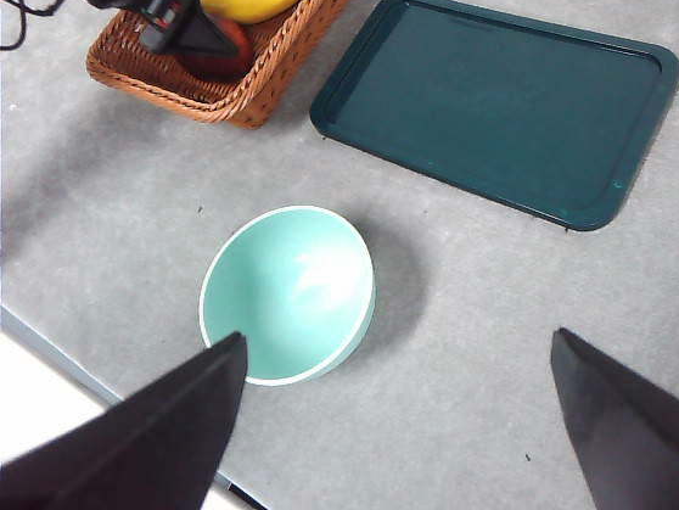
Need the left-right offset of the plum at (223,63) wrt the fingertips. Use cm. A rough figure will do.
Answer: 16 cm left.
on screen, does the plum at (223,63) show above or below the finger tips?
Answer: Above.
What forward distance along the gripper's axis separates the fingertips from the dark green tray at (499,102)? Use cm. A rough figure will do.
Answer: 34 cm.
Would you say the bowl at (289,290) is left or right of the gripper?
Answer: Left.
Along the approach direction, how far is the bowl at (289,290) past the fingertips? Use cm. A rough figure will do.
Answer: 26 cm.
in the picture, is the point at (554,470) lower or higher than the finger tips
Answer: Lower.
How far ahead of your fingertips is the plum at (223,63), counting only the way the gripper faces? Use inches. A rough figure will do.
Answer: 16 in.
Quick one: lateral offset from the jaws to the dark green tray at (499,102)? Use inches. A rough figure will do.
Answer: 3 in right.
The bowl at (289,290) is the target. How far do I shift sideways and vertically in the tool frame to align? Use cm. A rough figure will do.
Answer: 8 cm left; 13 cm down.
